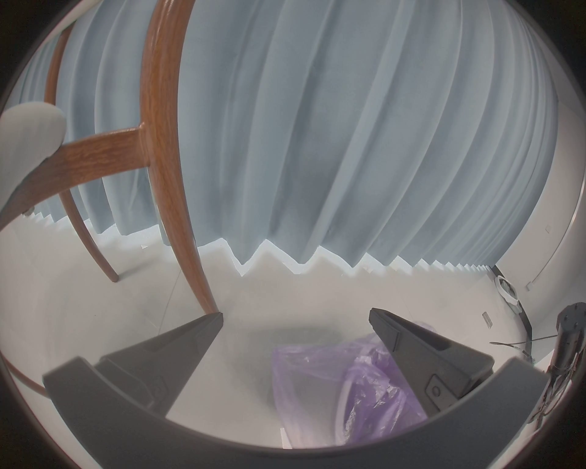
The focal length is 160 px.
Operator: How much distance separates the camera from the spot at column 246, row 145?
Robot: 273 mm.
Operator: Would you say the spot at column 329, row 297 lies more than 970 mm from where the camera is?
Robot: No.
Operator: between the spot at column 280, row 116 and the spot at column 327, row 286 which is further from camera
Robot: The spot at column 327, row 286.
Operator: Which one is closer up, the spot at column 251, row 288 or the spot at column 248, row 126?
Robot: The spot at column 248, row 126.
Operator: Give me the range from the camera to the spot at column 271, row 321.
Robot: 372 mm.
Operator: The spot at column 248, row 126 is how far from the spot at column 327, row 286?
Robot: 485 mm.
